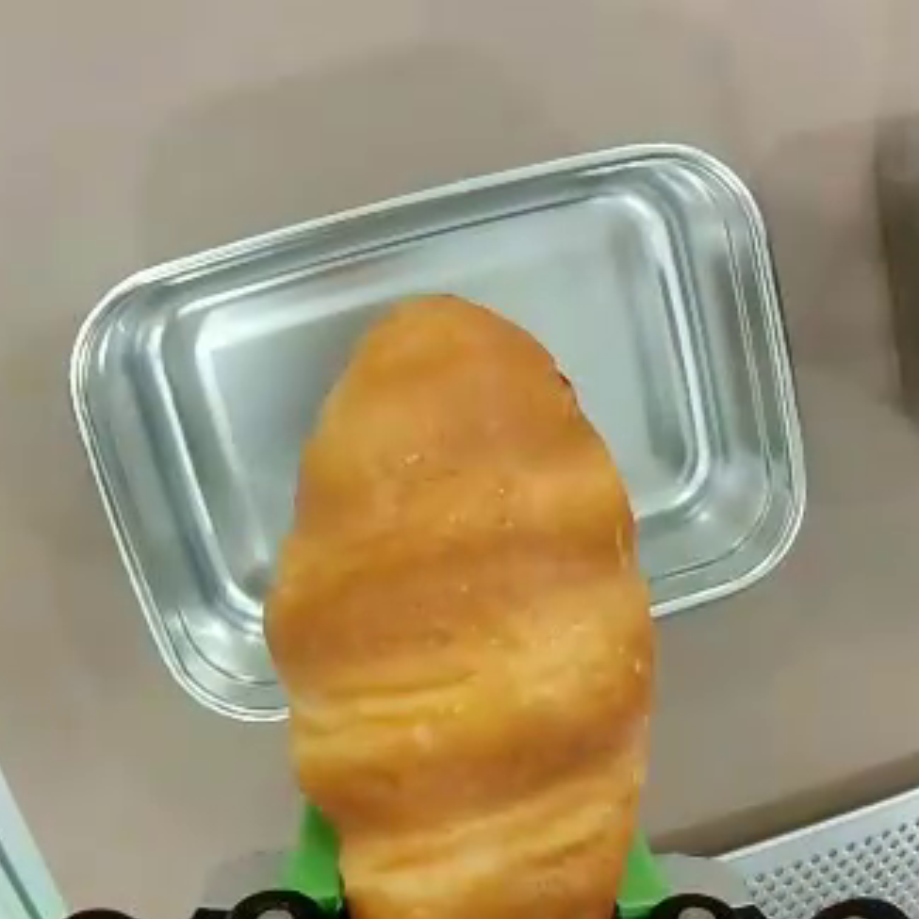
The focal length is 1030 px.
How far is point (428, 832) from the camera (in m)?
0.11
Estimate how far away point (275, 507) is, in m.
0.32
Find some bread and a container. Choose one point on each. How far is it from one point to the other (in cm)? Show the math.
Bread: at (453, 615), depth ≈ 10.5 cm
Container: at (623, 255), depth ≈ 30.4 cm
Offset across the image ≈ 10.1 cm
Depth offset = 30.4 − 10.5 = 19.9 cm
Straight-line distance = √(offset across the image² + depth offset²) = √(10.1² + 19.9²) = 22.3 cm
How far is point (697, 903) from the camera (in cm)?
10.7
